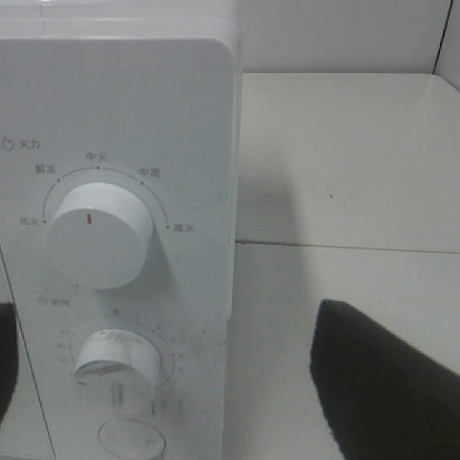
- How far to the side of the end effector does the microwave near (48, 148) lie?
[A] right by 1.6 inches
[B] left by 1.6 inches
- B
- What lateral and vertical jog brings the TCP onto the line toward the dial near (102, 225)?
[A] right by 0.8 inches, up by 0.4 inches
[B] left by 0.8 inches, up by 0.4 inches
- B
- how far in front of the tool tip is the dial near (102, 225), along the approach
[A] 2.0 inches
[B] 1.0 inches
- A
